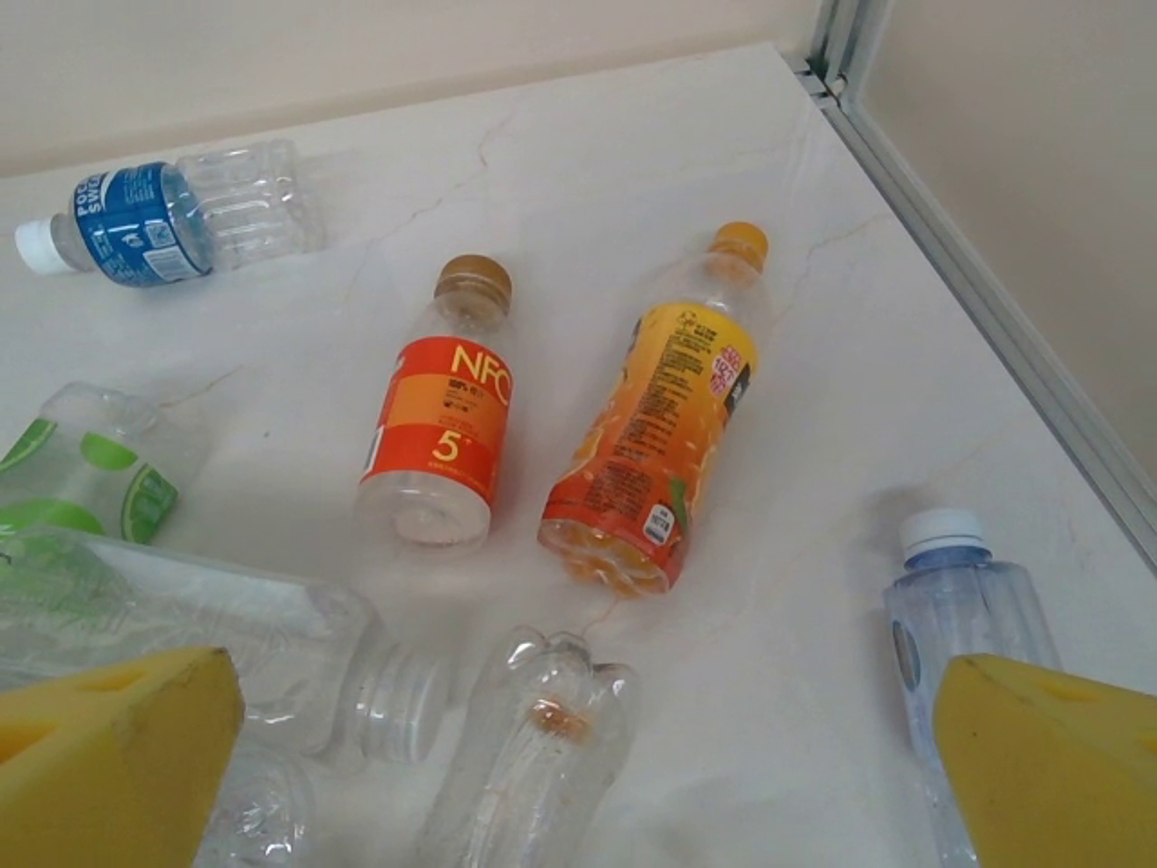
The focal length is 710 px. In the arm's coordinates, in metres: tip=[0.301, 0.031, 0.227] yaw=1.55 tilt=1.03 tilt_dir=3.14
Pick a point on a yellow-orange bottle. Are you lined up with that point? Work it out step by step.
Yellow-orange bottle: at (624, 501)
Spot straight below the gripper: (592, 810)
Error right in the picture ≈ 0.013 m
Error up in the picture ≈ 0.106 m
Picture right, in the arm's axes = (cos(yaw), sin(yaw)) = (cos(1.55), sin(1.55)) = (0.021, 1.000)
Picture up, in the arm's axes = (-sin(yaw), cos(yaw)) = (-1.000, 0.021)
Move = error right * picture right + error up * picture up = 0.013 * (0.021, 1.000) + 0.106 * (-1.000, 0.021) = (-0.106, 0.015) m
Target = tip + move = (0.301, 0.031) + (-0.106, 0.015) = (0.195, 0.046) m
Distance to move = sqrt((-0.106)^2 + 0.015^2) = 0.107 m
Lined up (within 0.02 m)? 0.107 >= 0.02, so no
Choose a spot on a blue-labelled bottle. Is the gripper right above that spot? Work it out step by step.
Blue-labelled bottle: at (154, 225)
Spot straight below the gripper: (592, 810)
Error right in the picture ≈ -0.238 m
Error up in the picture ≈ 0.277 m
Picture right, in the arm's axes = (cos(yaw), sin(yaw)) = (cos(1.55), sin(1.55)) = (0.021, 1.000)
Picture up, in the arm's axes = (-sin(yaw), cos(yaw)) = (-1.000, 0.021)
Move = error right * picture right + error up * picture up = -0.238 * (0.021, 1.000) + 0.277 * (-1.000, 0.021) = (-0.282, -0.232) m
Target = tip + move = (0.301, 0.031) + (-0.282, -0.232) = (0.019, -0.201) m
Distance to move = sqrt((-0.282)^2 + (-0.232)^2) = 0.365 m
Lined up (within 0.02 m)? 0.365 >= 0.02, so no
